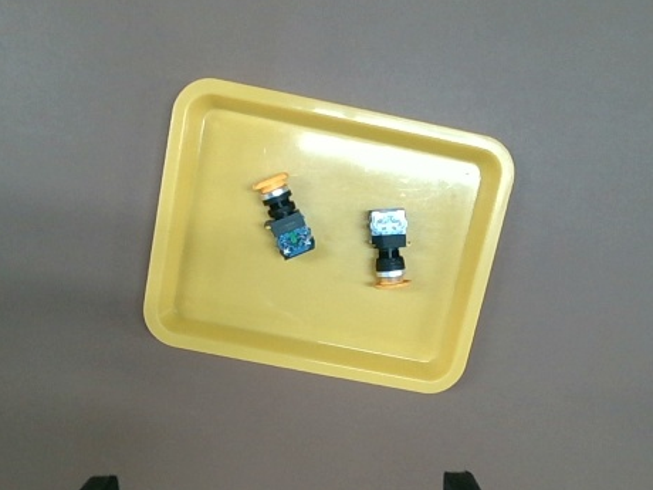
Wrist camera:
the spot at column 623, row 41 distance from lens = 21.6 in
measured distance the spot at column 234, row 93 to the spot at column 541, row 378 = 17.1 in
the spot at column 234, row 93 depth estimate = 20.6 in
sensor-to-spot at column 338, row 19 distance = 21.3 in
sensor-to-spot at column 639, row 347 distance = 23.1 in
the spot at column 541, row 378 z-depth = 23.2 in
the spot at column 233, row 122 distance from the spot at column 338, row 19 = 5.6 in
